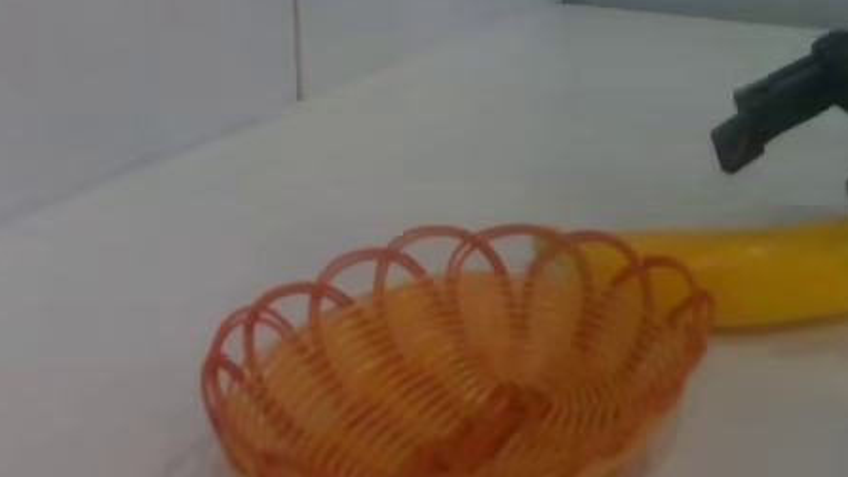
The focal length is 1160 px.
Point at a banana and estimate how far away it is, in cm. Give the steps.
Position in the image: (765, 274)
Opposite edges: (754, 232), (761, 329)
Span in pixels = √((761 − 754)² + (329 − 232)²) = 97 px
Real span ≈ 3.8 cm
Distance from the camera = focal length × real span / span in pixels = 1160 × 3.8 / 97 = 45.4 cm
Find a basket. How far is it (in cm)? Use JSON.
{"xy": [464, 388], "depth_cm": 38.8}
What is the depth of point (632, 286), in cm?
40.8
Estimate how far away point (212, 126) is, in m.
0.691
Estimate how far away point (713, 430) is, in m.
0.384
